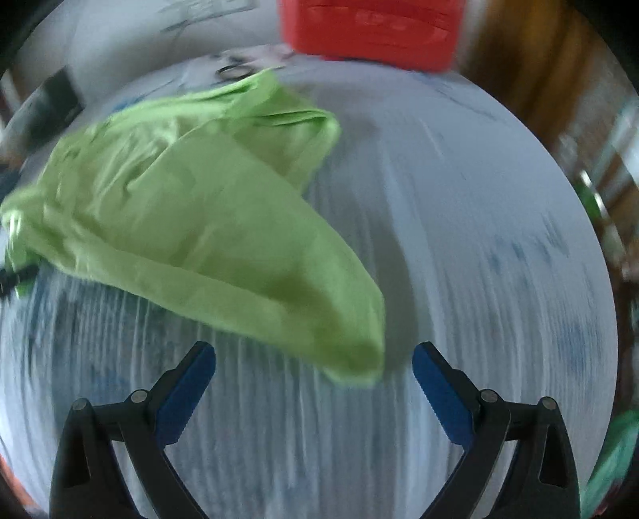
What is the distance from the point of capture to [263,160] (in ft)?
0.61

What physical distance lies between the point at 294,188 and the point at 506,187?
238 mm

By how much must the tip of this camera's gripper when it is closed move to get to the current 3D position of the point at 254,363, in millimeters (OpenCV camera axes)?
(-38, 19, 6)

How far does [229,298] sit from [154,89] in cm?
46.4

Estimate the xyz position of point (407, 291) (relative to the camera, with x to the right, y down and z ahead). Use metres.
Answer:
(0.061, 0.014, 0.158)

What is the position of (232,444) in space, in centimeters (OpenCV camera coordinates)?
(-5.0, 10.5, 11.5)

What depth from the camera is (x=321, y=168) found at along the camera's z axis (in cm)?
19.6

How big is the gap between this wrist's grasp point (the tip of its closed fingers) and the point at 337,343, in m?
0.01

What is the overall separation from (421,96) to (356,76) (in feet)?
0.34

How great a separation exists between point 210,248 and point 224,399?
0.314 feet

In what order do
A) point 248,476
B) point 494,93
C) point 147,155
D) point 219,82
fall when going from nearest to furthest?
point 248,476, point 147,155, point 219,82, point 494,93

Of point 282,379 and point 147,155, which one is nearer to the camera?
point 282,379

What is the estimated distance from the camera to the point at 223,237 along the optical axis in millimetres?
152

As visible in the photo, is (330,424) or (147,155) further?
(147,155)

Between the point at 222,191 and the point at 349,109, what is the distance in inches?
7.24

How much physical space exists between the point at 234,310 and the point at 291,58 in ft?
1.42

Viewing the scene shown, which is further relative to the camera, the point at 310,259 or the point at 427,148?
the point at 427,148

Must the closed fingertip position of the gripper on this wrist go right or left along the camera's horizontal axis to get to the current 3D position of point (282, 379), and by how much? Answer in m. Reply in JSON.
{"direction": "left", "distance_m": 0.021}

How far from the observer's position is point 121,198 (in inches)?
6.47

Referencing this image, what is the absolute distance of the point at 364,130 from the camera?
22.3 centimetres

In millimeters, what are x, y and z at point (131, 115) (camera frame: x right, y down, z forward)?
(-272, -227, 231)

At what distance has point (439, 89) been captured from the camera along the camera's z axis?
0.29 m

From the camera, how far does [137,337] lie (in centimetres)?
13.5

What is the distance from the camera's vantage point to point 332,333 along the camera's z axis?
132mm

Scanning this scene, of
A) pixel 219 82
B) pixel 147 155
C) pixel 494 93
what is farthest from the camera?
pixel 494 93

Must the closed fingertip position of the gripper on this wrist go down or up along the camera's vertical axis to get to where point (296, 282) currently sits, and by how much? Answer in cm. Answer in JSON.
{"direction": "up", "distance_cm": 2.9}

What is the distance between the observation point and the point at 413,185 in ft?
0.64
